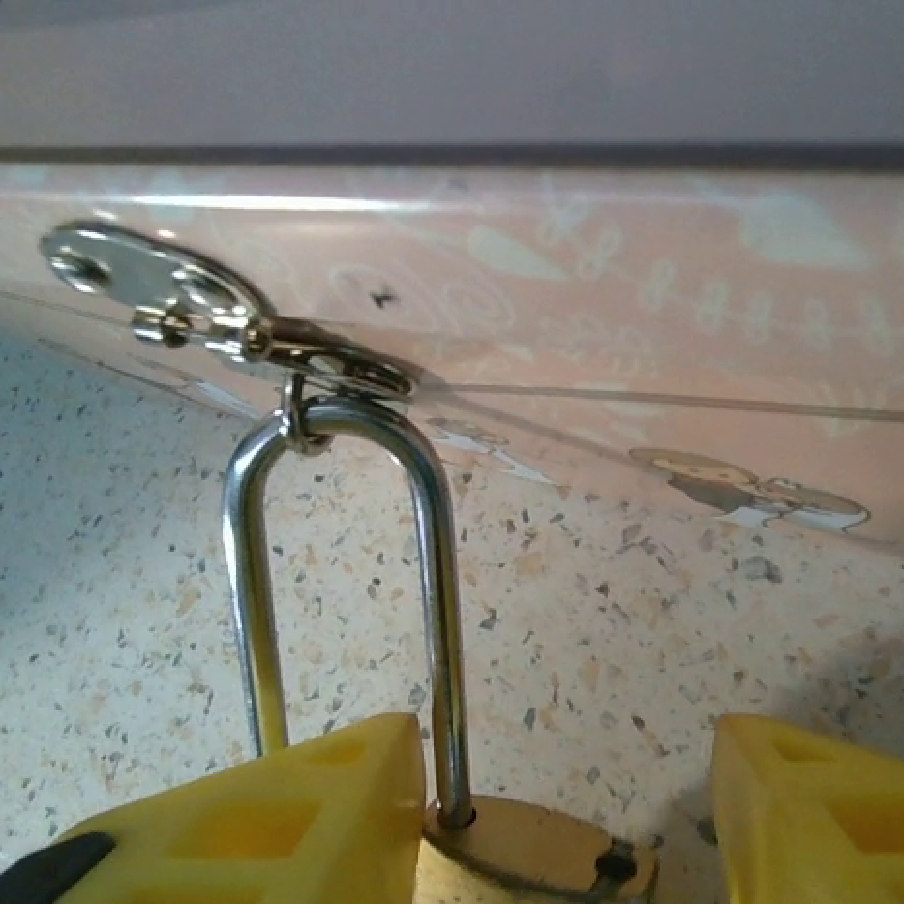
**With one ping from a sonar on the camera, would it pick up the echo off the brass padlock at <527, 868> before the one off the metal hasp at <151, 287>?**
No.

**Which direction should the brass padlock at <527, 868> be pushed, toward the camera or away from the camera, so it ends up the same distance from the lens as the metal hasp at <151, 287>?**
Toward the camera.

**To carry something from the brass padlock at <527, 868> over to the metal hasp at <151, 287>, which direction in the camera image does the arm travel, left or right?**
Left.

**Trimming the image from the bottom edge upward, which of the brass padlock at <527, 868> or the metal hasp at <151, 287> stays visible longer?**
The metal hasp.

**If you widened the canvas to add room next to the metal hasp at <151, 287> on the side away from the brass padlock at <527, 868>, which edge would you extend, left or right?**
Left.

